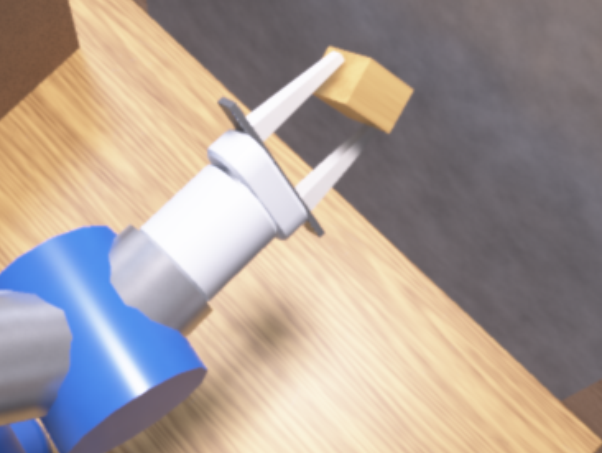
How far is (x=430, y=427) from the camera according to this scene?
875mm

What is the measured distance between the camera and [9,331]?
48.3 cm

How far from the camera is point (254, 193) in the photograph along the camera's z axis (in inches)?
21.98

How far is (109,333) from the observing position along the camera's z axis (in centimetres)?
50.7

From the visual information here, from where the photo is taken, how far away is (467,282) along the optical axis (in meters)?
1.386

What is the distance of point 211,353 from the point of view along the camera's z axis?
88.2 cm

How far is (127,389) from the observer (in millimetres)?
495
